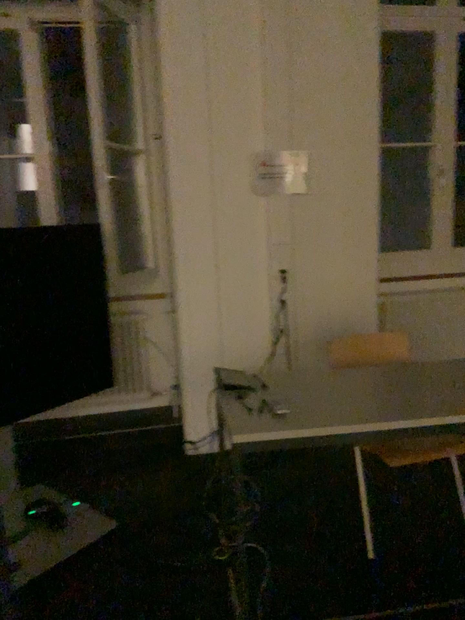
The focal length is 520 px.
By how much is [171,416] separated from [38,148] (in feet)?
6.25

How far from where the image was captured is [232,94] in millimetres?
2828

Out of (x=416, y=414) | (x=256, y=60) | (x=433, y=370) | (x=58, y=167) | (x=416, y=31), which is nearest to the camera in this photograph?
(x=416, y=414)

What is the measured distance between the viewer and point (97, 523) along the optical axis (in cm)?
237

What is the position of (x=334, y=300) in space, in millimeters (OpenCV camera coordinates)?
(615, -17, 3111)

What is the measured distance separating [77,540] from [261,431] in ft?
3.77

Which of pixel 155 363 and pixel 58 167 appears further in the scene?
pixel 155 363

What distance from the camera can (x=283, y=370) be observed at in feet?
8.16

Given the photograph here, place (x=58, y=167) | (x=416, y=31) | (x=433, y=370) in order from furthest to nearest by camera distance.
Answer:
(x=416, y=31), (x=58, y=167), (x=433, y=370)

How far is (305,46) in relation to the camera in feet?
9.28

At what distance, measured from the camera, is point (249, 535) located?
7.58 ft

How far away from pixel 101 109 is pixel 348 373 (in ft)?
6.39

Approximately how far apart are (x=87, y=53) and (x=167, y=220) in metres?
1.07

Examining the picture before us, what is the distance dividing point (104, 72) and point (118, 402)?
206 centimetres

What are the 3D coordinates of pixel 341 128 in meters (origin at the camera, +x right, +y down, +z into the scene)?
(0.62, -0.99, 2.94)

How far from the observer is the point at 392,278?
12.1 feet

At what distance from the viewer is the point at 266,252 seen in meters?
3.01

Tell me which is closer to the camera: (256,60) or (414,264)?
(256,60)

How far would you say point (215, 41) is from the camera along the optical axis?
277cm

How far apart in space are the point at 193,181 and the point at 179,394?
1.36m

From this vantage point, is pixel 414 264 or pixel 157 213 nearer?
pixel 157 213

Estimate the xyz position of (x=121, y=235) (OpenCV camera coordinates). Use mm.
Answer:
(-666, -412, 3137)

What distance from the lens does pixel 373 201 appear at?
120 inches
